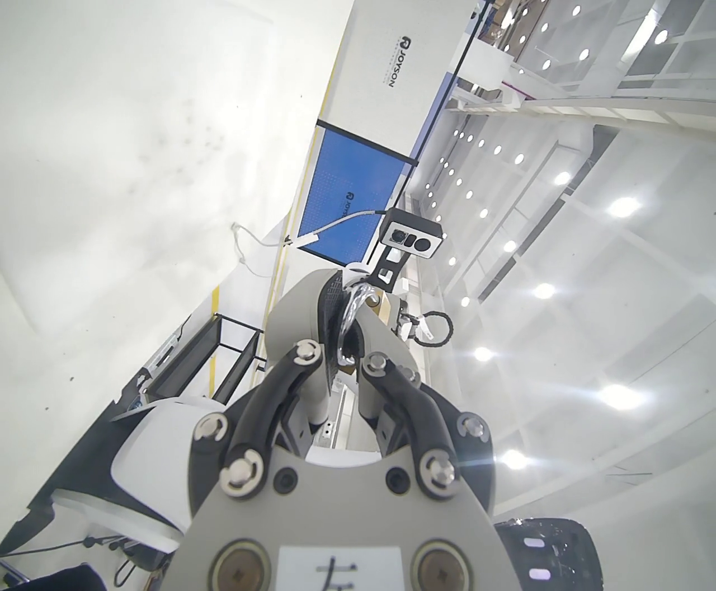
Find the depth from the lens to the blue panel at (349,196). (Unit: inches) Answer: 123.1 inches
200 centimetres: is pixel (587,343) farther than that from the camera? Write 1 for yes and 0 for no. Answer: 1
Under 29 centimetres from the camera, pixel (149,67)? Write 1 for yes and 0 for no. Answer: 1
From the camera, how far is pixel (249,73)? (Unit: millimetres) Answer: 260 millimetres
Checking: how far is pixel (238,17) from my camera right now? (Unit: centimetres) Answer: 20.7 centimetres
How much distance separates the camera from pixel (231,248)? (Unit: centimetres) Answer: 42.3 centimetres
